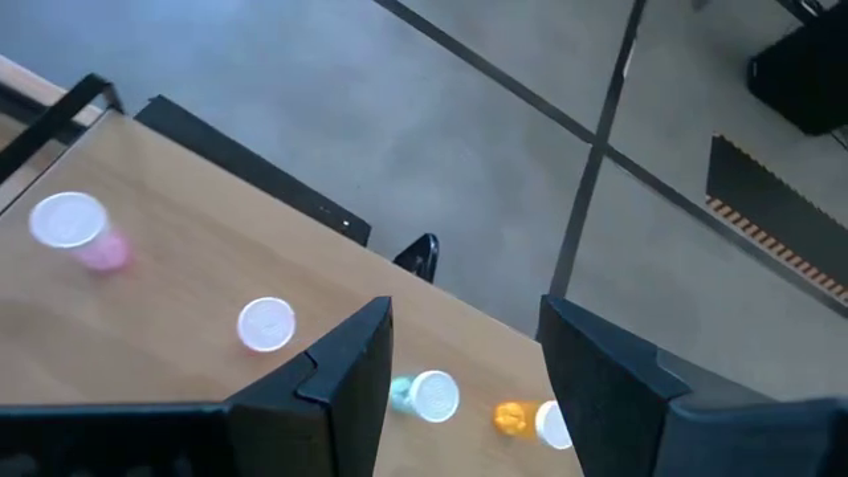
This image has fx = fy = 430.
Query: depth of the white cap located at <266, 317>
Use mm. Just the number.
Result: 210
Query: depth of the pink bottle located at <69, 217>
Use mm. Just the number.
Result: 191
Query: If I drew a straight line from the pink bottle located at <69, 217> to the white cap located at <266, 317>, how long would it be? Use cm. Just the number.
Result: 9.7
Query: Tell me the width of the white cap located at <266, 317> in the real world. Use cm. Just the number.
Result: 2.6
